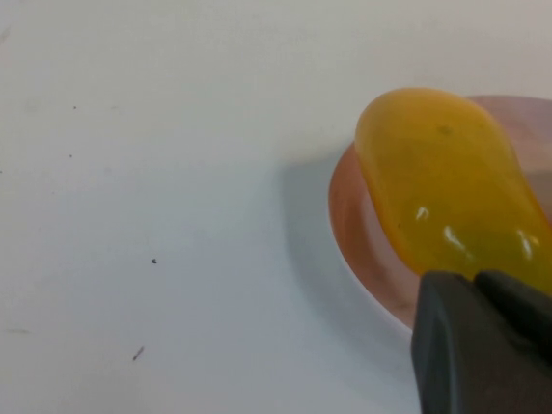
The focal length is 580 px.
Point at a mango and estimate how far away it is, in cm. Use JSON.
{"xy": [458, 209], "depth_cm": 21.6}
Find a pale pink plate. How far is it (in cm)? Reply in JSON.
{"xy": [379, 270], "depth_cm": 26.7}
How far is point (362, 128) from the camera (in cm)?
27.2
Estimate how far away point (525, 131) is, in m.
0.33
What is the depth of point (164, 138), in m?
0.35
